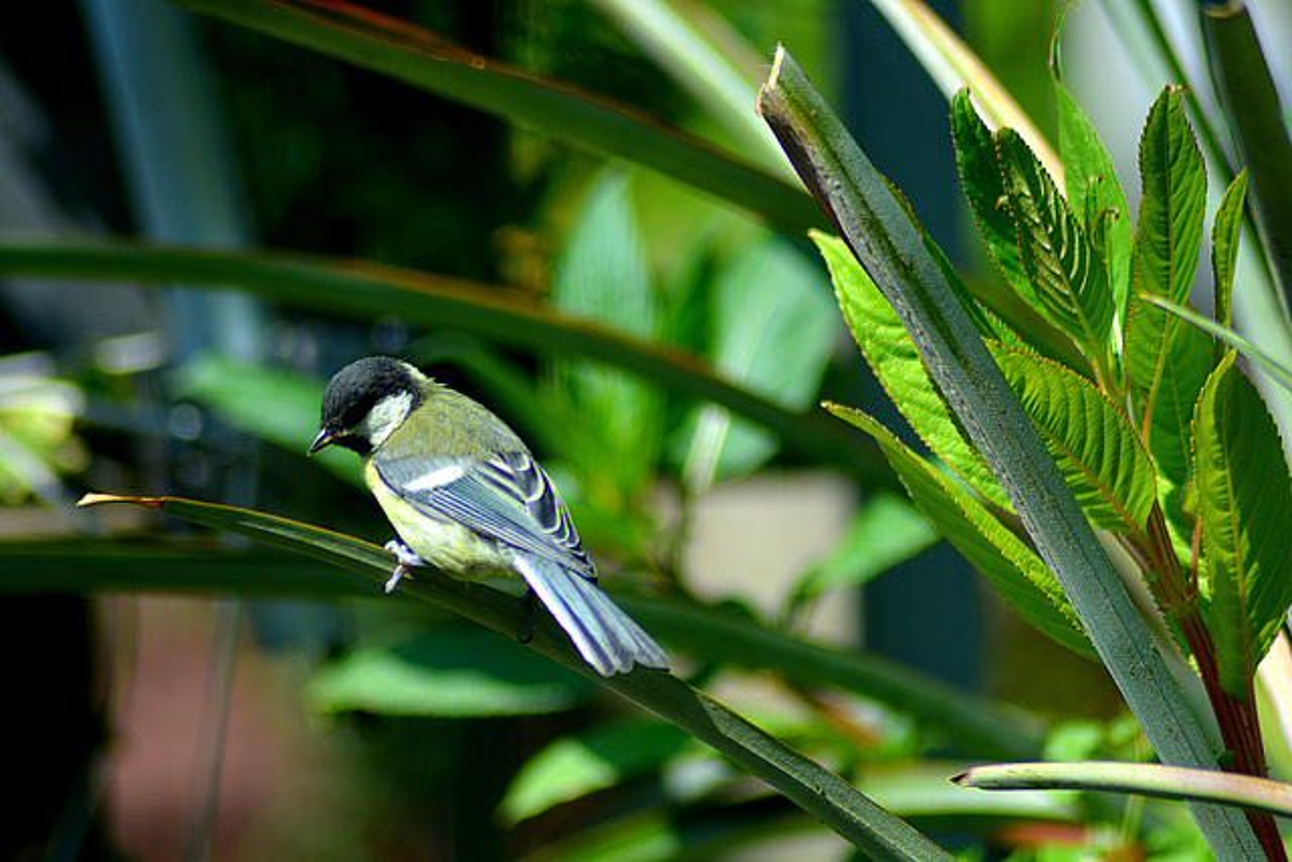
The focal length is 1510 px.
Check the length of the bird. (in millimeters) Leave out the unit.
143
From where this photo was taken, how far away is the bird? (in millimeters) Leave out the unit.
492
